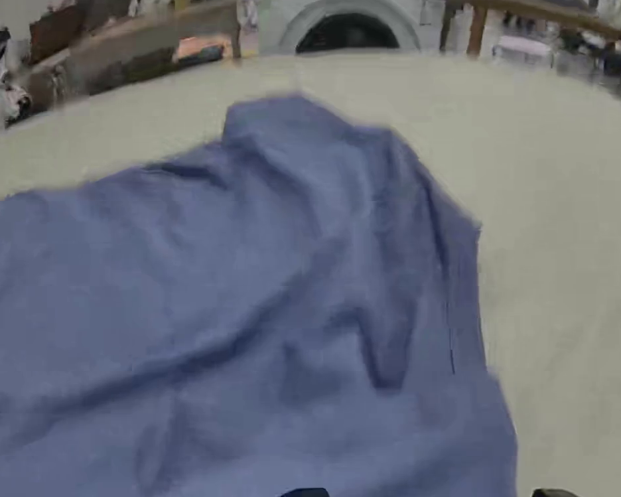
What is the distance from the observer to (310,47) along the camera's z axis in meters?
1.192

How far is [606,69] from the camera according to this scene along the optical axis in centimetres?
343.3

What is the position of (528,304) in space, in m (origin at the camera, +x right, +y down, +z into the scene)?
(0.136, 0.032, 0.208)

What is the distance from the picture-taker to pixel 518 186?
0.318 metres

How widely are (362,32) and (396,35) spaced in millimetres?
109

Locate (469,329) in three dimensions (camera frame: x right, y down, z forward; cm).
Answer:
(8.6, 4.3, 18.9)

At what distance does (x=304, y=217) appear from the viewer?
0.273m

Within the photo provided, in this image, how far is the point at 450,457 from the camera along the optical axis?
5.23 inches

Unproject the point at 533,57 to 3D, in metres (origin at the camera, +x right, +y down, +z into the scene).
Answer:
(1.143, -1.170, 1.750)

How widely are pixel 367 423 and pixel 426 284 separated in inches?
3.79

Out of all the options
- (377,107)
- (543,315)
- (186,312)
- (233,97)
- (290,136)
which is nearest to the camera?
(543,315)

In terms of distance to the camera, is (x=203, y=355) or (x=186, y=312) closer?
(x=203, y=355)

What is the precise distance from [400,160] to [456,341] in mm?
191

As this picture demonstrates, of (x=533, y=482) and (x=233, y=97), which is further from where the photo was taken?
(x=233, y=97)

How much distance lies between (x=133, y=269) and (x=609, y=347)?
1.122ft

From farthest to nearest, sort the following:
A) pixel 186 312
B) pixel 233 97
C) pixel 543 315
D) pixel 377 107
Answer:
pixel 233 97, pixel 377 107, pixel 186 312, pixel 543 315

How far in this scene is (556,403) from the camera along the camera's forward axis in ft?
0.503

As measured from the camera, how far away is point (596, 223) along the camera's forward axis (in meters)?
0.269

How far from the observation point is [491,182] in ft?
1.067

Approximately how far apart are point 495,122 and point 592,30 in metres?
0.993

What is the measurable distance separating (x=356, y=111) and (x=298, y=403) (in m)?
0.416

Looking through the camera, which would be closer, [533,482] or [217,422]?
[533,482]

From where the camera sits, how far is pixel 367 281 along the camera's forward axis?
8.51 inches
